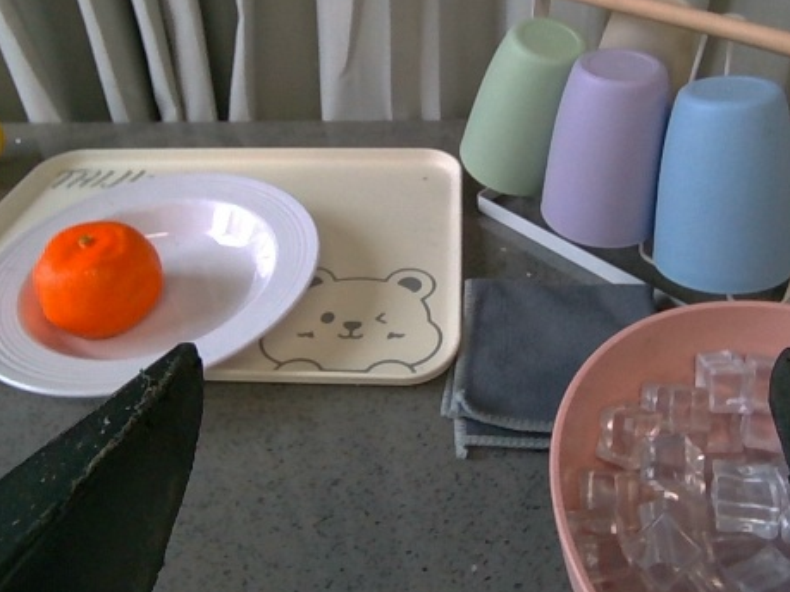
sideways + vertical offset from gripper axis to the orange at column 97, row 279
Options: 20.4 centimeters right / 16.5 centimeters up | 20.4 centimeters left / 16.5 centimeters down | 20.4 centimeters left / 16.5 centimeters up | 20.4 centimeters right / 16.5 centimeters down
20.4 centimeters left / 16.5 centimeters down
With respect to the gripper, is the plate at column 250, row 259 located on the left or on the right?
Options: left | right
left
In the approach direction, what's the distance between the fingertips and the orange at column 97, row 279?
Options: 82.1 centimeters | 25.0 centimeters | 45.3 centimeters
25.0 centimeters
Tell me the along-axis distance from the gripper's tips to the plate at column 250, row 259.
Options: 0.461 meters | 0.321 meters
0.321 meters
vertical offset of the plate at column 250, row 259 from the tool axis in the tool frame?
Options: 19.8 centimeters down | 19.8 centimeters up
19.8 centimeters down
